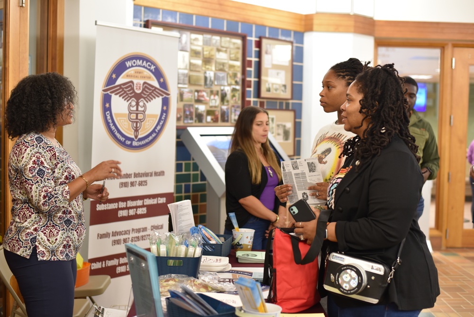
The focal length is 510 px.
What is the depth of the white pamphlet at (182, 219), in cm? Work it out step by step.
Edges: (180, 201), (187, 233)
True span ≈ 15.9 cm
Apparent span = √((187 − 180)² + (233 − 201)²) = 33 px
Depth = focal length × true span ÷ apparent span = 510 × 15.9 ÷ 33 = 245.7 cm
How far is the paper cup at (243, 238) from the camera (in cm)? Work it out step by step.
Edges: (243, 228), (243, 250)
True span ≈ 11.6 cm
Apparent span = 250 − 228 = 22 px
Depth = focal length × true span ÷ apparent span = 510 × 11.6 ÷ 22 = 268.9 cm
